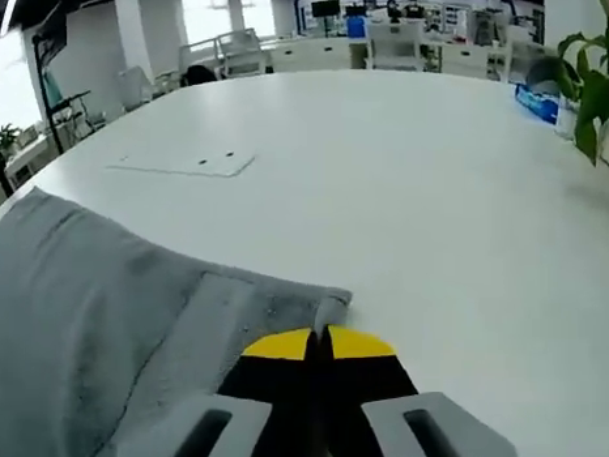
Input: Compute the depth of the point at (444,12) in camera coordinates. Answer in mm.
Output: Approximately 3882 mm
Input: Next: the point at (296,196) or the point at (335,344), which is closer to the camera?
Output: The point at (335,344)
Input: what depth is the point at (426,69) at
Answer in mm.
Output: Approximately 1946 mm
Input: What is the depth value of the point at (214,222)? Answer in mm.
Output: Approximately 217 mm
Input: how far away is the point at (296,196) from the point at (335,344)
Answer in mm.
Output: Approximately 152 mm
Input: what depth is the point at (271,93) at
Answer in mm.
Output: Approximately 545 mm
